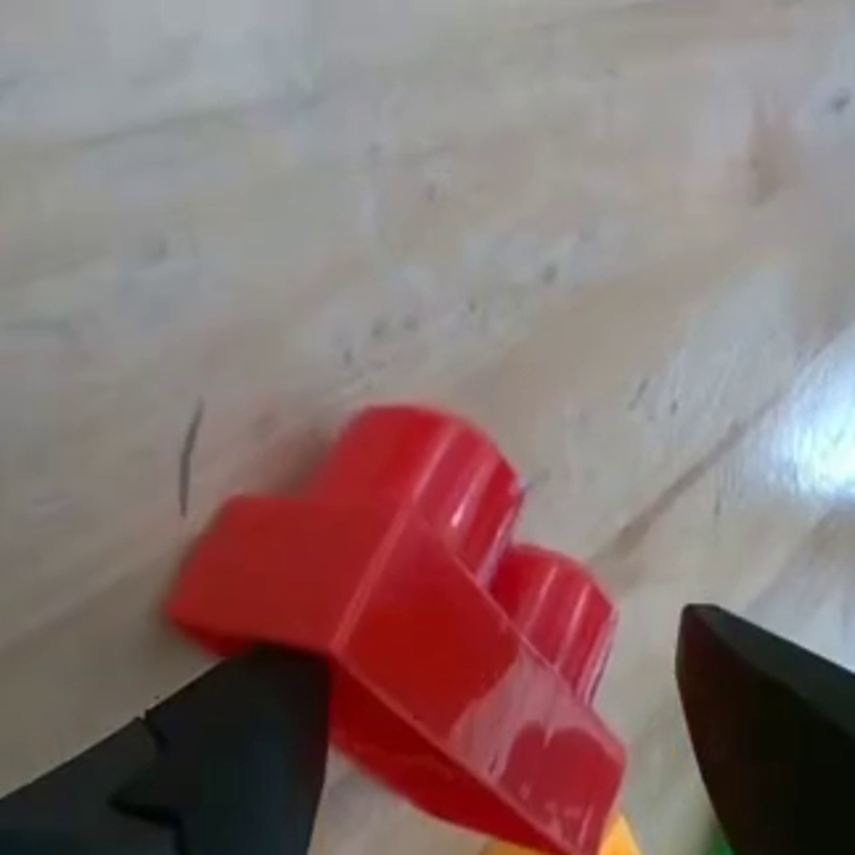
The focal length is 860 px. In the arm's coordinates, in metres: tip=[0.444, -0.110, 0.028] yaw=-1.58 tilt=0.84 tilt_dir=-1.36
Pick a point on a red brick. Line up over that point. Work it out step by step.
Red brick: pixel (401, 623)
Spot straight below the gripper: (499, 634)
Gap right in the image ≈ -0.019 m
Gap up in the image ≈ 0.008 m
Image right, in the arm's axes = (cos(yaw), sin(yaw)) = (cos(-1.58), sin(-1.58)) = (-0.009, -1.000)
Image up, in the arm's axes = (-sin(yaw), cos(yaw)) = (1.000, -0.009)
Move = gap right × image right + gap up × image up = -0.019 × (-0.009, -1.000) + 0.008 × (1.000, -0.009) = (0.008, 0.019) m
Goal = tip + move = (0.444, -0.110) + (0.008, 0.019) = (0.452, -0.091) m
Distance to move = √(0.008² + 0.019²) = 0.021 m
Lined up before the move (within 0.02 m)? 0.021 ≥ 0.02, so no
